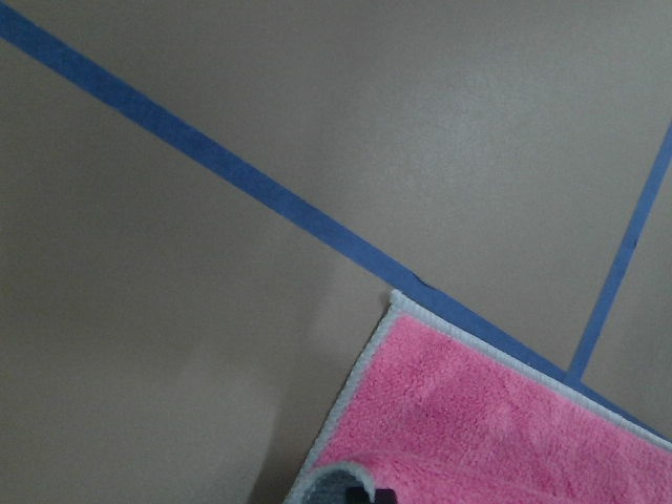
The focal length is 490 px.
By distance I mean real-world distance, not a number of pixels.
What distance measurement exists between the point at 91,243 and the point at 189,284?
0.037 metres

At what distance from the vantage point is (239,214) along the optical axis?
0.624ft

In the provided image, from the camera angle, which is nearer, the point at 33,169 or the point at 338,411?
the point at 33,169

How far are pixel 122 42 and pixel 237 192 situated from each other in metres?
0.067

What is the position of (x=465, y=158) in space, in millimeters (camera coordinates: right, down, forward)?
(60, -44, 224)

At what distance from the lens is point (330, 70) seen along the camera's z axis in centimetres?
20.2

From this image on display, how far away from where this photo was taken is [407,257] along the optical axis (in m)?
0.215

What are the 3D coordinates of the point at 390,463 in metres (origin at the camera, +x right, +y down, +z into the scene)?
(0.022, 0.086, 0.200)

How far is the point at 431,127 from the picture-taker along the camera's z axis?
0.715 feet

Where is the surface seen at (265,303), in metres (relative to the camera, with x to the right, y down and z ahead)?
(-0.028, 0.020, 0.194)

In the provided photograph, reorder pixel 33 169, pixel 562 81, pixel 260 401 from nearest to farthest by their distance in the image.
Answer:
pixel 33 169, pixel 260 401, pixel 562 81

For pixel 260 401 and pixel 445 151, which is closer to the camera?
pixel 260 401

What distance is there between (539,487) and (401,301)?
11.9 cm

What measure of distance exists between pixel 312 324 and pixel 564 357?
134 millimetres

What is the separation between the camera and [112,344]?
0.576ft

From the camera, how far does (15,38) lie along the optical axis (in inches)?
6.47

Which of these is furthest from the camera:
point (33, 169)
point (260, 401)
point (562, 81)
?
point (562, 81)

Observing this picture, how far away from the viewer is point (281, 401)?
0.196m

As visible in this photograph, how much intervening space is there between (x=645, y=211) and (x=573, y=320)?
75 millimetres

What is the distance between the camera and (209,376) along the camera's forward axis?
7.35 inches

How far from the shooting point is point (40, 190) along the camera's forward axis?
167mm

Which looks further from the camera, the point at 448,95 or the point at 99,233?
the point at 448,95

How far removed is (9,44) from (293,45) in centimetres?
10.0
